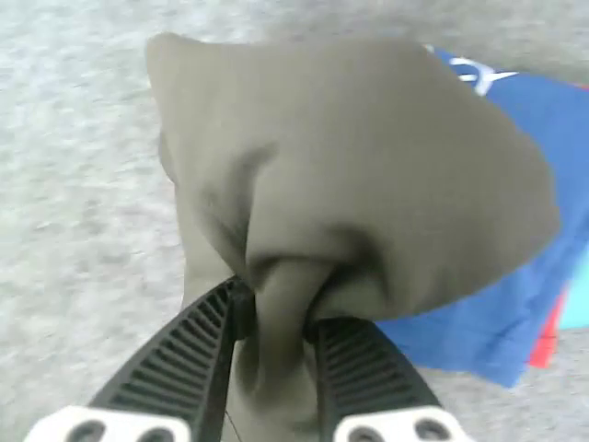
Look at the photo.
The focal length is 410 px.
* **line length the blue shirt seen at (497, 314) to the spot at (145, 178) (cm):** 24
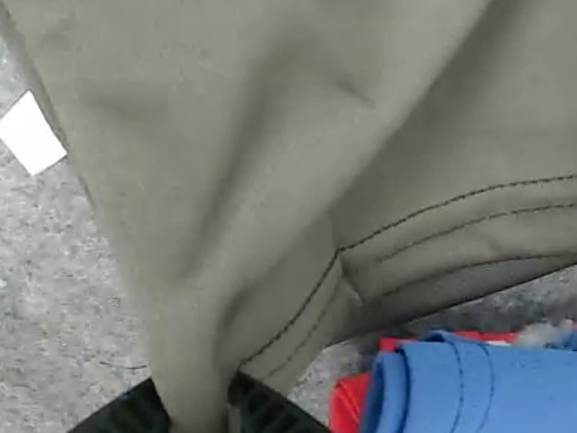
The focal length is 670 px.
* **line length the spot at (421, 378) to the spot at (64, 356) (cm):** 11
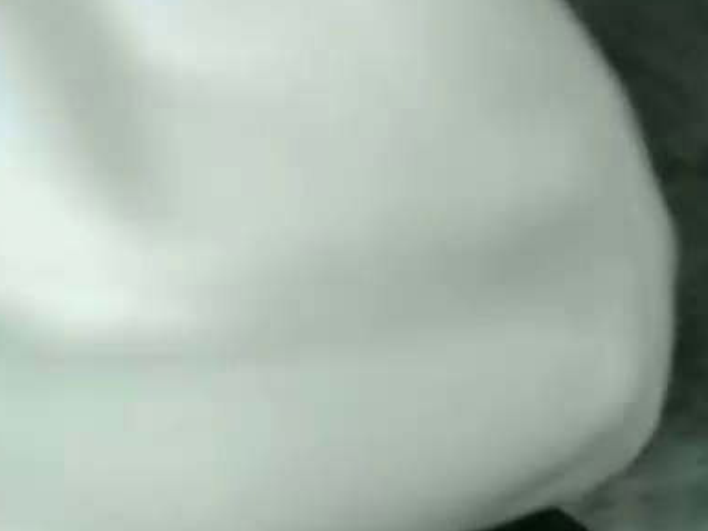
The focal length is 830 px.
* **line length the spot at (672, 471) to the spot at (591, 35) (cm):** 7
